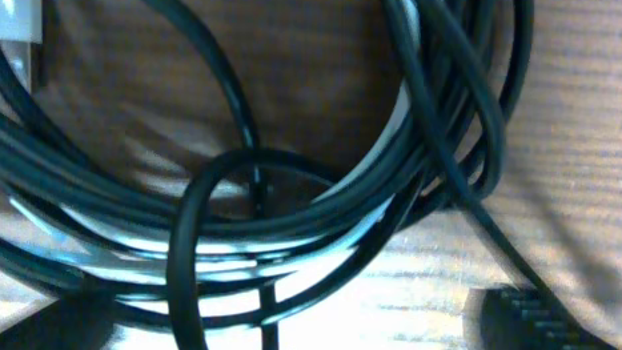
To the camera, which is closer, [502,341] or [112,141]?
[502,341]

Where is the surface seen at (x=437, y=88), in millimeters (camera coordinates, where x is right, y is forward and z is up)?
(28, 96, 19)

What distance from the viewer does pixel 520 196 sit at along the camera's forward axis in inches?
5.00

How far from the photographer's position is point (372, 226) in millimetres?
107

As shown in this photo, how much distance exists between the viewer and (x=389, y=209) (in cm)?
10.7

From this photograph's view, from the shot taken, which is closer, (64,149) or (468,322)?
(64,149)

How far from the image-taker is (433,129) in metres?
0.097

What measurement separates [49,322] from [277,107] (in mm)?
68

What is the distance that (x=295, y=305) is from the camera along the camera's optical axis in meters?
0.114

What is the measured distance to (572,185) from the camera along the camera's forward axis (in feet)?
0.420

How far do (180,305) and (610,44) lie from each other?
0.412ft

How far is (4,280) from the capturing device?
117 millimetres

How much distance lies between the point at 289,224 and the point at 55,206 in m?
0.056

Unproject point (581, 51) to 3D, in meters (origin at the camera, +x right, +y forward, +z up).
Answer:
(0.073, 0.116, 0.033)

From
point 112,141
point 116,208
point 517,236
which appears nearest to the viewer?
point 116,208

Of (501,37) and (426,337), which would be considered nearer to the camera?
(501,37)

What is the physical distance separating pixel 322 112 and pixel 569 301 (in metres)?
0.100

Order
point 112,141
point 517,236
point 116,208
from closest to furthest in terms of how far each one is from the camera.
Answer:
point 116,208 → point 112,141 → point 517,236

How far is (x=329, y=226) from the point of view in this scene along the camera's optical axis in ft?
0.323

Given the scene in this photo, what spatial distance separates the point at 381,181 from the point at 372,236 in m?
0.017

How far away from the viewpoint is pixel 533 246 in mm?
132

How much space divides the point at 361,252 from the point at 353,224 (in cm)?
1.1

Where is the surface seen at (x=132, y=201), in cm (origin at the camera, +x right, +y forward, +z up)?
(-3.7, 8.9, -0.6)
